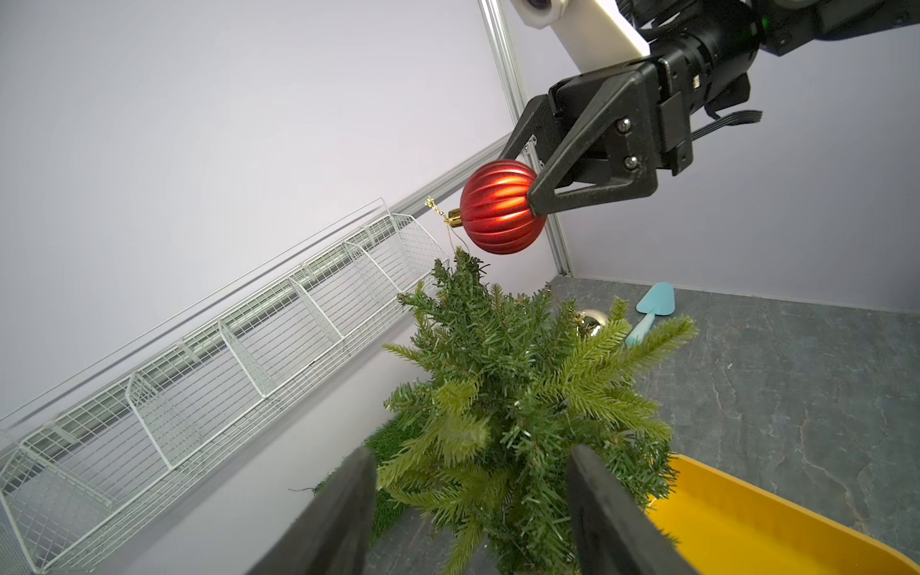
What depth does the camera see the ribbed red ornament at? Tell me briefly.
Roughly 182 mm.
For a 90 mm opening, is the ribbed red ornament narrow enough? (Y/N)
Y.
